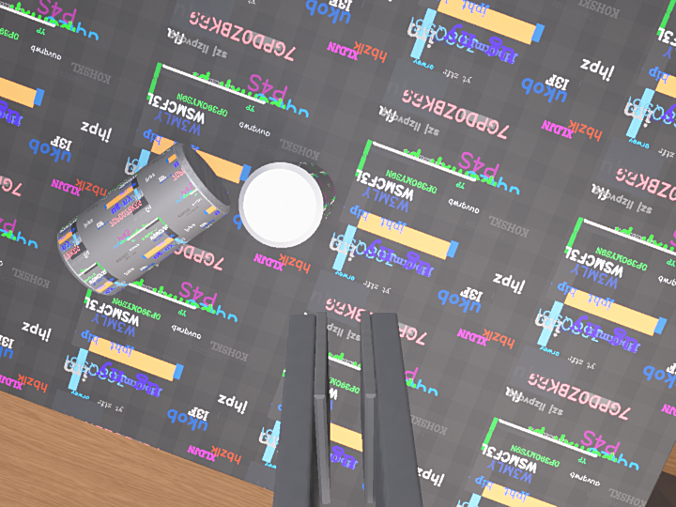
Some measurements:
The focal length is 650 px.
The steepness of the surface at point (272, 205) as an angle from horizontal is 0°.
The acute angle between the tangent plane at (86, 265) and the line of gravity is 80°.
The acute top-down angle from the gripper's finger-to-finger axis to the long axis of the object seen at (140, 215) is 34°.
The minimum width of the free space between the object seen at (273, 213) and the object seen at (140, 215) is 1.1 in.
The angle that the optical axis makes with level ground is 81°.
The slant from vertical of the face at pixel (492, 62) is 90°.
